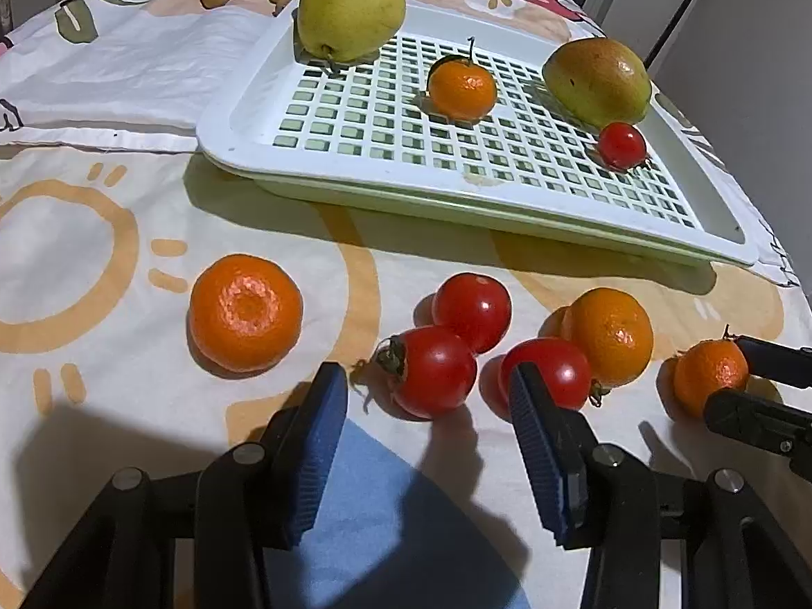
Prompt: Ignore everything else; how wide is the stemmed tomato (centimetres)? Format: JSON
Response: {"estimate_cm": 3}

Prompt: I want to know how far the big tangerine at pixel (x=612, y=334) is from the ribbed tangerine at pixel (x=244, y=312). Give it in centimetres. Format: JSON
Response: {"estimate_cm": 13}

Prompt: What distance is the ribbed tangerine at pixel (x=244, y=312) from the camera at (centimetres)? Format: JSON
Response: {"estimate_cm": 12}

